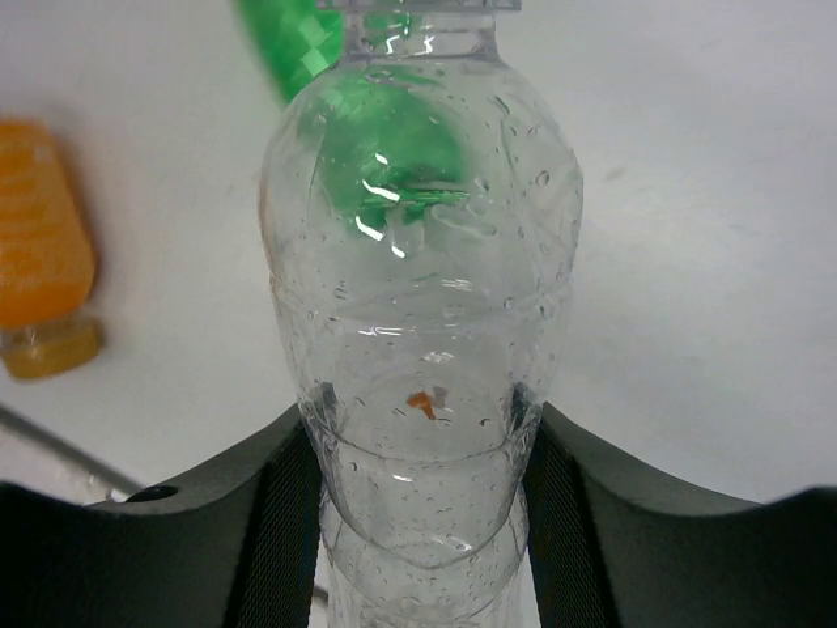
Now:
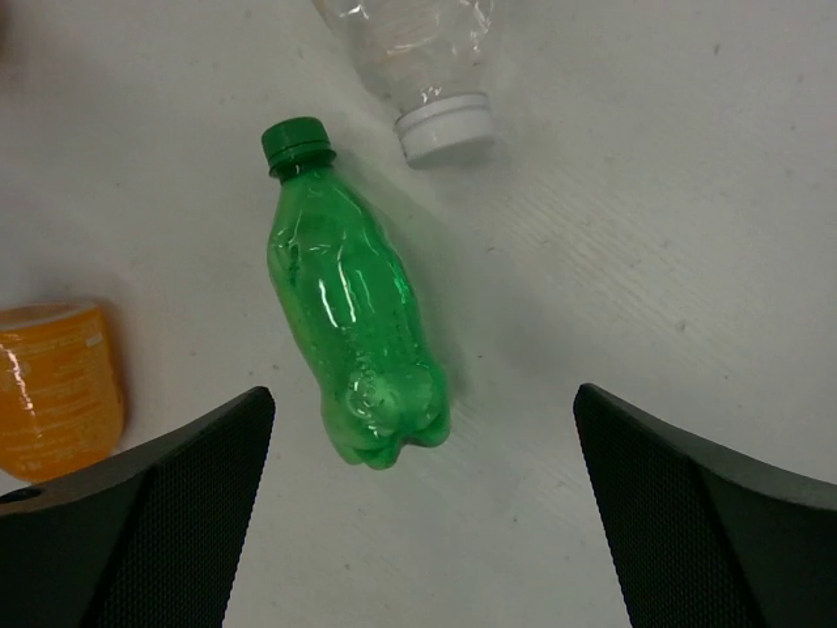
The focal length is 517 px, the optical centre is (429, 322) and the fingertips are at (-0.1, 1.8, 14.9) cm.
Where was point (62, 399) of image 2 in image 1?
[12, 214]
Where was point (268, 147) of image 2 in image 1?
out of view
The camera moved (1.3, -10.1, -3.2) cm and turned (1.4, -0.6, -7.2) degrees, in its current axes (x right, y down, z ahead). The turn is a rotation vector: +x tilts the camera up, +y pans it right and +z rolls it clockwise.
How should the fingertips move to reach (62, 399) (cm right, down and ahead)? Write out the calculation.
Same point in image 1: (12, 214)
Lens distortion: small
Without the rotation = (12, 214) rotated by (-1.4, 0.6, 7.2) degrees = (39, 178)
Parallax in y = 178 - 399 = -221 px
Pixels from centre = 178 - 322 = -144 px
Depth = (focal length * move down - pixels from centre * move ahead) / parallax = (517 * (-10.1) - (-144) * (-3.2)) / (-221) = (-5221.7 - 460.8) / (-221) = -5682.5 / (-221) = 25.7 cm
Right of the camera: about -18.6 cm
Down from the camera: about 3.9 cm
Offset = (right, down, depth) - fingertips = (-18.6, 3.9, 25.7) - (-0.1, 1.8, 14.9) = (-18.5, 2.1, 10.8) cm
Between the fingers? no
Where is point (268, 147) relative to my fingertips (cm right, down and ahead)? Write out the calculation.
Same point in image 1: out of view, so can't triangulate
Depth by eye: about 23.1 cm
Right of the camera = (x - centre x) * depth / focal length = (268 - 429) * 23.1 / 517 = -7.2 cm
Down from the camera = (y - centre y) * depth / focal length = (147 - 322) * 23.1 / 517 = -7.8 cm
Offset = (right, down, depth) - fingertips = (-7.2, -7.8, 23.1) - (-0.1, 1.8, 14.9) = (-7.1, -9.6, 8.2) cm
Between the fingers? no
